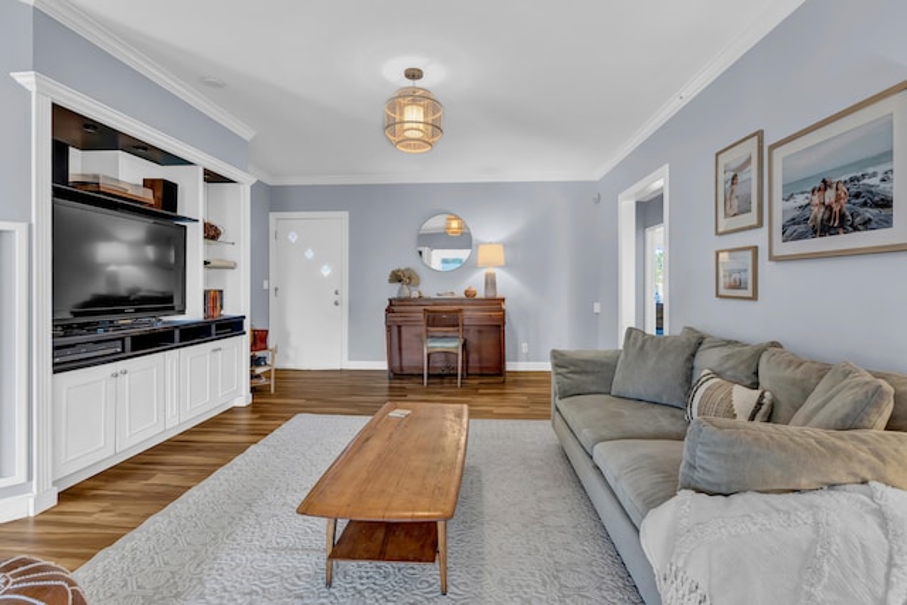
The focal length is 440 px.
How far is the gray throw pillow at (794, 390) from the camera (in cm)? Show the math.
Edges: (785, 348), (785, 424)
Actual size ≈ 29.7 cm
Apparent size = 424 - 348 = 76 px
Distance from the camera = focal length · actual size / apparent size = 440 · 29.7 / 76 = 171.9 cm
